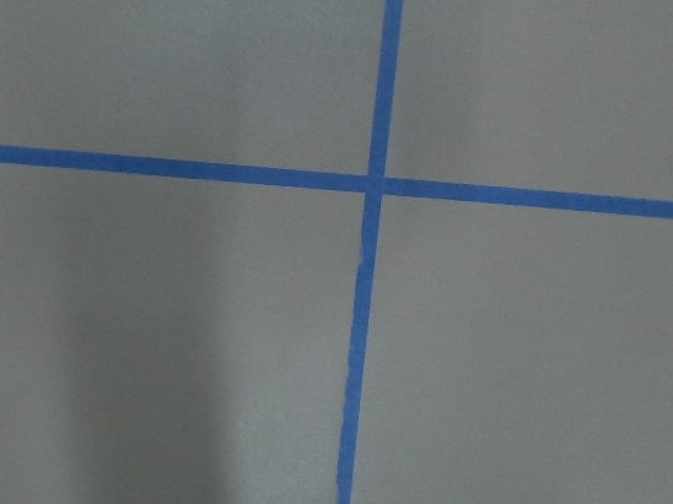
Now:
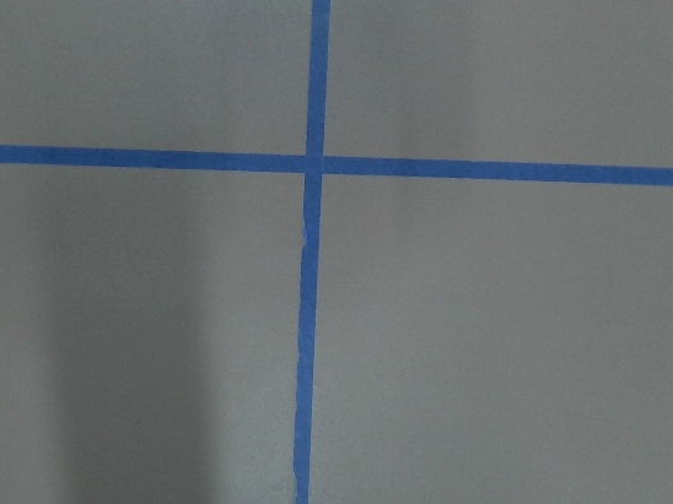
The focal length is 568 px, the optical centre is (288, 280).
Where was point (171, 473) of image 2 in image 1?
[216, 480]
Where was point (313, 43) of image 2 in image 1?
[381, 67]
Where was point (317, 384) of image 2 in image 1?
[364, 399]
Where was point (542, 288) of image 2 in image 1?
[589, 317]
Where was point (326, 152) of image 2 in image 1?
[387, 174]
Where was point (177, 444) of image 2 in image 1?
[223, 451]
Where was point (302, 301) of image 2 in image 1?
[355, 317]
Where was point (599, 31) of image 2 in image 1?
[659, 70]
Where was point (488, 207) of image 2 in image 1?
[541, 235]
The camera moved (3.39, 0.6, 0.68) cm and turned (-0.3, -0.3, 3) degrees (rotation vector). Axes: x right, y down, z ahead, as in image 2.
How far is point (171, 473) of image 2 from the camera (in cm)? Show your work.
Same point in image 1: (216, 480)
Lens distortion: small
With the camera's turn undone = (216, 480) rotated by (0.3, 0.3, -3) degrees = (230, 480)
Disparity in x = 230 - 171 = 59 px
Pixels from centre = 230 - 288 = -58 px
Depth = (focal length * move right - pixels from centre * move ahead) / disparity = (568 * 3.39 - (-58) * 0.68) / 59 = (1925.52 - (-39.44)) / 59 = 1964.96 / 59 = 33.3 cm
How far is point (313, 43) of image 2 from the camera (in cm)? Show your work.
Same point in image 1: (381, 67)
Lens distortion: small
With the camera's turn undone = (381, 67) rotated by (0.3, 0.3, -3) degrees = (373, 59)
Disparity in x = 373 - 313 = 60 px
Pixels from centre = 373 - 288 = 85 px
Depth = (focal length * move right - pixels from centre * move ahead) / disparity = (568 * 3.39 - 85 * 0.68) / 60 = (1925.52 - 57.8) / 60 = 1867.72 / 60 = 31.1 cm
